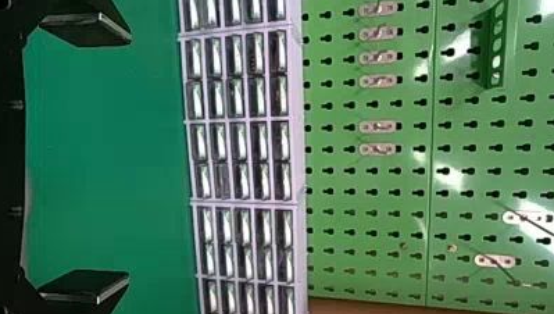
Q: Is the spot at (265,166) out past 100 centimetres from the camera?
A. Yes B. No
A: B.
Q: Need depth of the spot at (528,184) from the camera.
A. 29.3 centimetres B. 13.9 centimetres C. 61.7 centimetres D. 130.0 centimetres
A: C.
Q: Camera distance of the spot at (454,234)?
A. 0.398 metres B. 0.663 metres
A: B.
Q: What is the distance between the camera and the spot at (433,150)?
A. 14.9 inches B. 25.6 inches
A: B.
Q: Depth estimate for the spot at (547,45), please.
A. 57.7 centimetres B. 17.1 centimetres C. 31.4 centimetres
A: A.
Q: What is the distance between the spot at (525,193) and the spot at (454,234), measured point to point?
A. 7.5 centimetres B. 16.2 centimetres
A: B.
